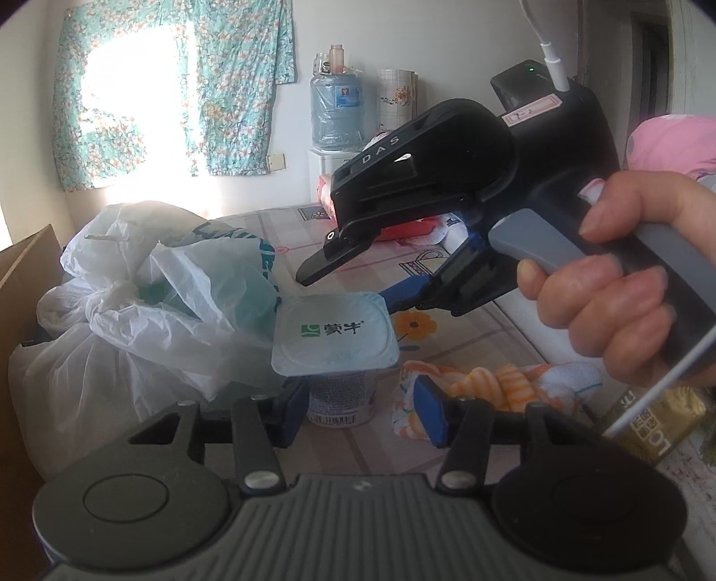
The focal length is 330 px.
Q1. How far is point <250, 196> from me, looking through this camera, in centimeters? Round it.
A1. It's 171 cm away.

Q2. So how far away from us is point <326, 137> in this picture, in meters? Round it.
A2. Estimated at 1.47 m.

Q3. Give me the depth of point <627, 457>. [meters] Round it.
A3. Point <627, 457> sits about 0.05 m away.

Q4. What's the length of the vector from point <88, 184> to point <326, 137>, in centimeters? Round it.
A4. approx 132 cm

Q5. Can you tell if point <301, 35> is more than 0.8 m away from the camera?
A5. Yes.

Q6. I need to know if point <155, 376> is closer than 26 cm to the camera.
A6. Yes.

